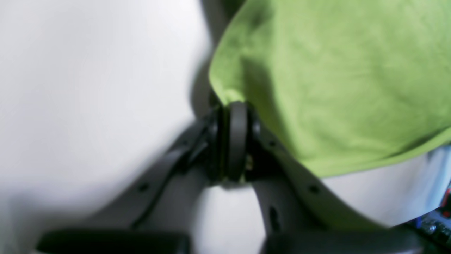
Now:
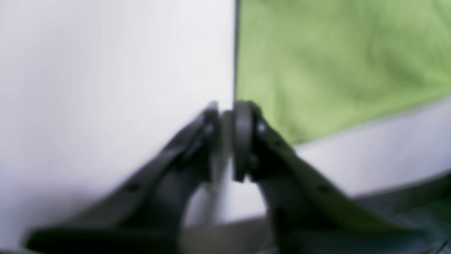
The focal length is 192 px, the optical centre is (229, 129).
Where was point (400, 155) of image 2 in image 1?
hidden
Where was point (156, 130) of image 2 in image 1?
[66, 179]
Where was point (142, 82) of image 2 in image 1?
[54, 127]
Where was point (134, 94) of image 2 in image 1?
[41, 139]
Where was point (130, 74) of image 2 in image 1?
[40, 118]
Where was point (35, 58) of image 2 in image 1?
out of view
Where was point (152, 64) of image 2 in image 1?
[68, 110]
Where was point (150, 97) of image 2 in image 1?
[62, 143]
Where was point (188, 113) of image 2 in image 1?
[109, 162]
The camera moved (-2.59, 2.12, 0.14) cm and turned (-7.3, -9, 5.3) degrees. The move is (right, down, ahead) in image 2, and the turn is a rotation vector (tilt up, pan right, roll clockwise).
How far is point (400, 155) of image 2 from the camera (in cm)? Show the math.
Same point in image 1: hidden, so can't triangulate
Depth by eye: about 21.6 cm
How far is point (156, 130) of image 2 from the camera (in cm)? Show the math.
Same point in image 1: (66, 179)
Lens distortion: small
Without the rotation = (66, 179) rotated by (7.3, 9, -5.3) degrees = (119, 161)
Disparity in x = 119 - 156 = -37 px
Pixels from centre = 119 - 229 = -110 px
Depth = (focal length * move right - pixels from centre * move ahead) / disparity = (192 * (-2.59) - (-110) * 0.14) / (-37) = (-497.28 - (-15.4)) / (-37) = -481.88 / (-37) = 13.0 cm
